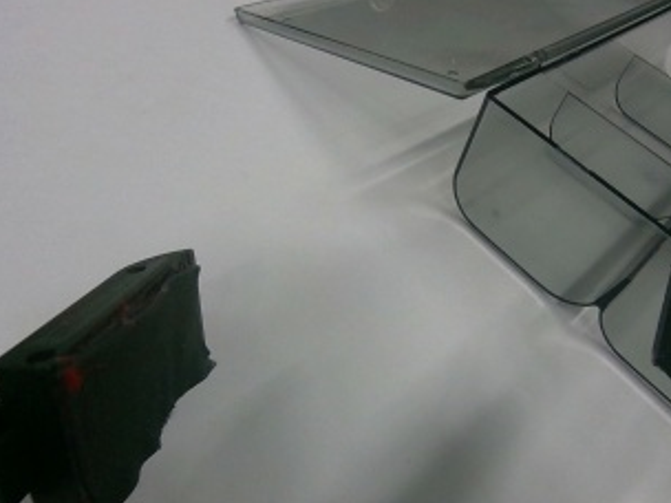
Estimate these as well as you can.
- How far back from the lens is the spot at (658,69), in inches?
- I'd estimate 9.3 in.
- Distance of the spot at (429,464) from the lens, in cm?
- The spot at (429,464) sits about 11.3 cm away.
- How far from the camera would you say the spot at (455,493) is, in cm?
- Roughly 11.0 cm.
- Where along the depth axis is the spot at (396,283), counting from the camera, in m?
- Roughly 0.143 m from the viewpoint.
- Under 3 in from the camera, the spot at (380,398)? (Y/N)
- N
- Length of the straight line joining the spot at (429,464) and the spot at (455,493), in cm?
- Looks like 0.9 cm.
